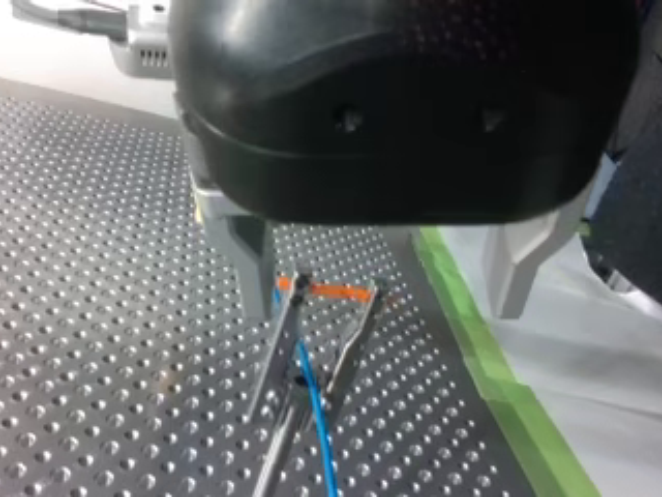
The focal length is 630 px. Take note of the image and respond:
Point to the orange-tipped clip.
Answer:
[329, 293]

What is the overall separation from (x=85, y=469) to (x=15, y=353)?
0.315 feet

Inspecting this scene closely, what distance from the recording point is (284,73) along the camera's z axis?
0.073 meters

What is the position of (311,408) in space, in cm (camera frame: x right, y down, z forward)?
(-0.7, 5.7, 22.3)

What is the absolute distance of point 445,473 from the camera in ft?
1.245

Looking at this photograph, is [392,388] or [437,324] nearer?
[392,388]

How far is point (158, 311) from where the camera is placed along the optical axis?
438 mm

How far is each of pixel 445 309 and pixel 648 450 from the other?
0.633ft

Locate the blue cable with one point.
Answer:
[319, 417]

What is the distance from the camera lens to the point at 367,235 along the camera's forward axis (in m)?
0.662

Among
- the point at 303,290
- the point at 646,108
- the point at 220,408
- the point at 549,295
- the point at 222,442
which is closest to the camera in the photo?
the point at 303,290

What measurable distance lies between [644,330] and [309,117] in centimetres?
72.0

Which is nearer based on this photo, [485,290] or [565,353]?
[565,353]

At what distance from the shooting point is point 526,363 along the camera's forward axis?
528mm

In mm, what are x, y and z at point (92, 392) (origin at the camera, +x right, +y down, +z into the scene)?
(-134, 81, 353)

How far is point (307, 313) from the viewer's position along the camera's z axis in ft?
1.616

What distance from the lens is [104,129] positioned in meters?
0.708

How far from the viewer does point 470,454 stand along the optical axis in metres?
0.404
